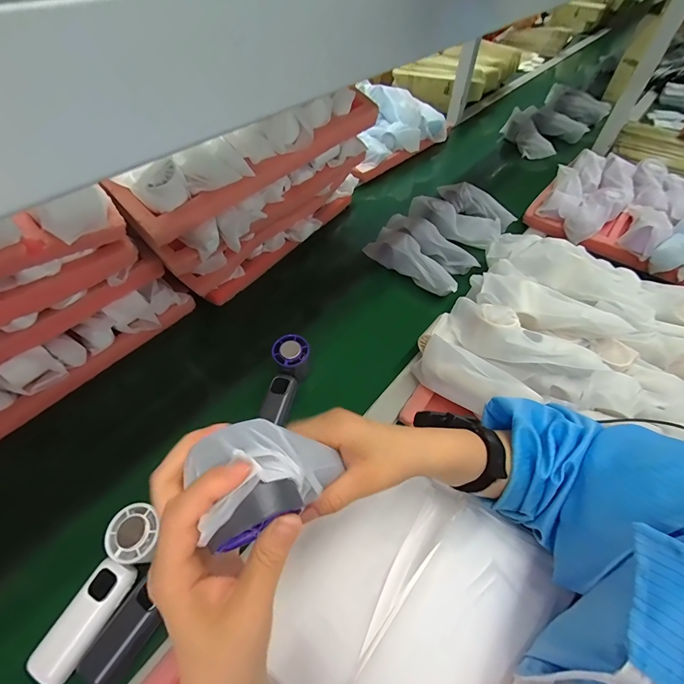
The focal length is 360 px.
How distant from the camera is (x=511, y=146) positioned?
3.540 feet

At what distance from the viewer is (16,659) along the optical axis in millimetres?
423

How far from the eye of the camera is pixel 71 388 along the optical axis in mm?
509

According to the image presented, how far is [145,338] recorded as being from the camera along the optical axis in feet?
1.864

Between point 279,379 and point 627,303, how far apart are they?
19.79 inches

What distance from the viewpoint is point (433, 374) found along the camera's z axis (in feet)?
1.581

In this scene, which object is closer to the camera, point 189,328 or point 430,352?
point 430,352

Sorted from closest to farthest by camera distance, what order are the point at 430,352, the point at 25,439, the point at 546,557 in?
the point at 546,557
the point at 430,352
the point at 25,439

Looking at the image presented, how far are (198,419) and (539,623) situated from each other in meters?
0.641

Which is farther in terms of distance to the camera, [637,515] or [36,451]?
[36,451]

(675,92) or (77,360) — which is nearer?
(77,360)

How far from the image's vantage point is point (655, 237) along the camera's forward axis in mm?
672

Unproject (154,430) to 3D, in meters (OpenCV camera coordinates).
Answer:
(-0.368, 0.175, 0.698)

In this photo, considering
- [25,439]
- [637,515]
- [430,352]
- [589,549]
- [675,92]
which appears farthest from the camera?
[675,92]

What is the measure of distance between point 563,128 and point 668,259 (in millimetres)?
694

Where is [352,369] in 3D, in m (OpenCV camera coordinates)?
(0.027, 0.067, 0.881)

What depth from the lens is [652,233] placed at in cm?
67.0

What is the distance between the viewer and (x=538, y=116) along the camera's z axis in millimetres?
1099

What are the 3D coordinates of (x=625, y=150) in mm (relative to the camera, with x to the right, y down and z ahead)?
(790, -533, 991)

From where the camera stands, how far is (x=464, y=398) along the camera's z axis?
18.28 inches

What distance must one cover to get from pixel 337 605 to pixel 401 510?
0.111 m

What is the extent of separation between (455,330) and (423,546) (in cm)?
27.4

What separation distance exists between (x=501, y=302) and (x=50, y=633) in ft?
2.044
